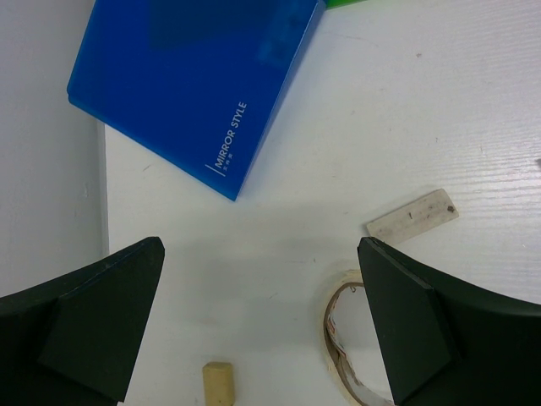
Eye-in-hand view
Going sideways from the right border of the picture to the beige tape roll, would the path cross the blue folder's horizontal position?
no
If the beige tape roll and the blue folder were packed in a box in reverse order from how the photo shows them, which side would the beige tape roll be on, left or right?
left
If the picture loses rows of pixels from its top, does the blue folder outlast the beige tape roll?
no
